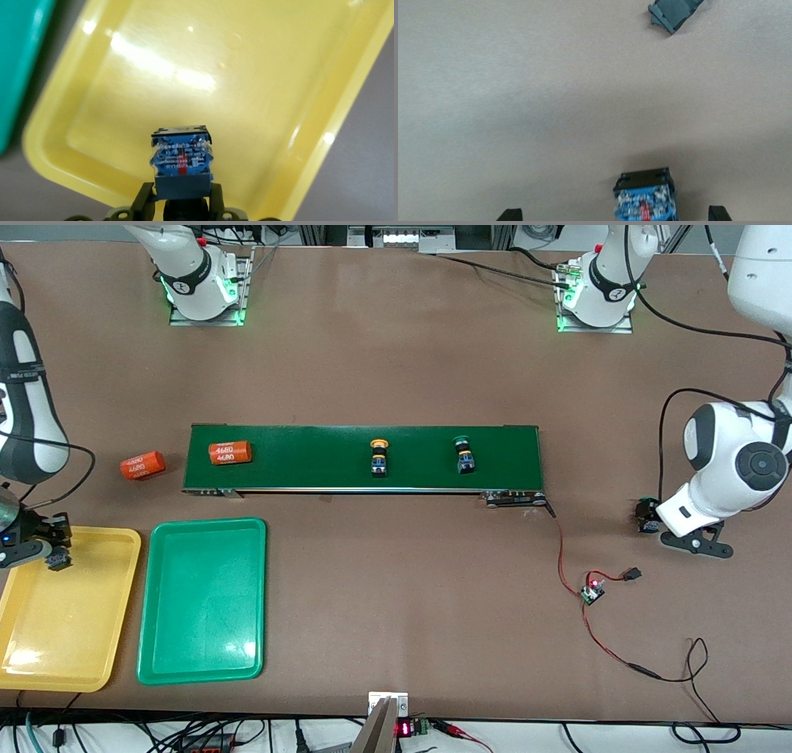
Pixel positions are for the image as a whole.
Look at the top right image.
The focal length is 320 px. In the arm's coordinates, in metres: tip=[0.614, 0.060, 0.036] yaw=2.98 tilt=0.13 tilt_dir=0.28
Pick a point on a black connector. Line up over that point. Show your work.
Black connector: pixel (680, 7)
Spot straight below the gripper: (623, 198)
Gap right in the picture: about 0.033 m
Gap up in the picture: about 0.109 m
Picture right, in the arm's axes = (cos(yaw), sin(yaw)) = (cos(2.98), sin(2.98)) = (-0.987, 0.161)
Picture up, in the arm's axes = (-sin(yaw), cos(yaw)) = (-0.161, -0.987)
Move = gap right * picture right + gap up * picture up = 0.033 * (-0.987, 0.161) + 0.109 * (-0.161, -0.987) = (-0.050, -0.102) m
Goal = tip + move = (0.614, 0.060) + (-0.050, -0.102) = (0.564, -0.042) m
Length of the move = sqrt((-0.050)^2 + (-0.102)^2) = 0.114 m
Already lined up (within 0.02 m)? 0.114 >= 0.02, so no
